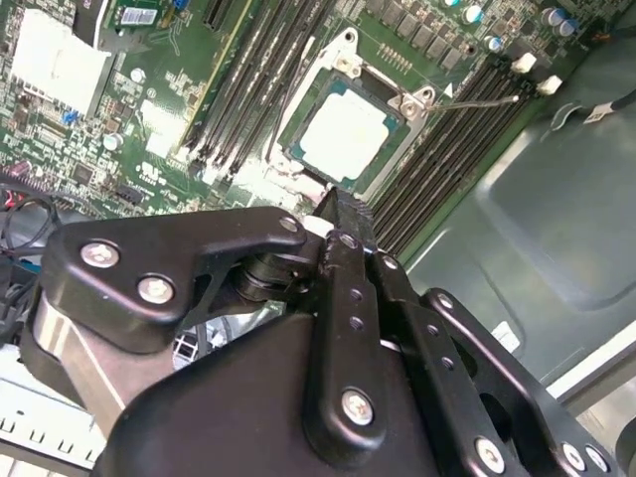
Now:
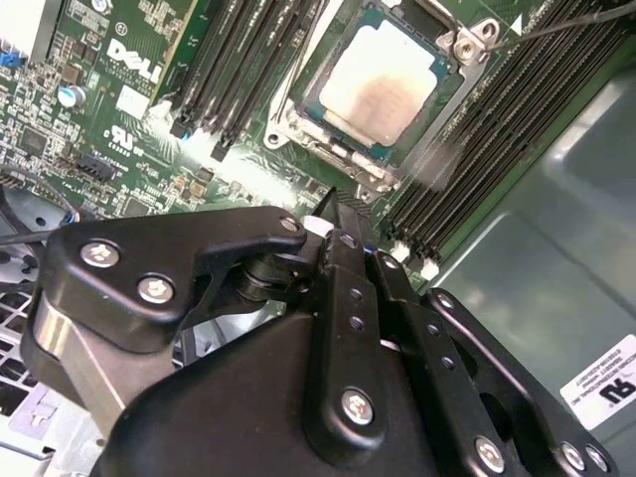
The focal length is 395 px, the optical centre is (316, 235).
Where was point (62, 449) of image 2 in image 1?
hidden
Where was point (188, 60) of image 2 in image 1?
[201, 118]
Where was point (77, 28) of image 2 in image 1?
[118, 92]
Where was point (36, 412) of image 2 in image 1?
hidden
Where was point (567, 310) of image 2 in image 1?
[474, 304]
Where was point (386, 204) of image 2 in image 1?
hidden
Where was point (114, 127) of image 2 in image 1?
[144, 163]
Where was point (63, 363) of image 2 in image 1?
on the gripper
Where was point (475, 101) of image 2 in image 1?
[420, 145]
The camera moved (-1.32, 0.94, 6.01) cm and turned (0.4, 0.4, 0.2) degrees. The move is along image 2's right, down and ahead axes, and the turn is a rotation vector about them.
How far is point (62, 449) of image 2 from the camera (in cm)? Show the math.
In image 1: hidden, so can't triangulate
Estimated depth ≈ 18.3 cm
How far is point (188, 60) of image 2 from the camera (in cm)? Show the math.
In image 1: (201, 118)
Lens distortion: small
Corrected for the turn = (201, 118) rotated by (-0.4, -0.4, -0.2) degrees = (198, 121)
Parallax in y = 121 - 60 = 61 px
Pixels from centre = 121 - 235 = -114 px
Depth = (focal length × move down - pixels from centre × move ahead) / parallax = (395 × 0.94 - (-114) × 6.01) / 61 = (371.3 - (-685.14)) / 61 = 1056.44 / 61 = 17.3 cm
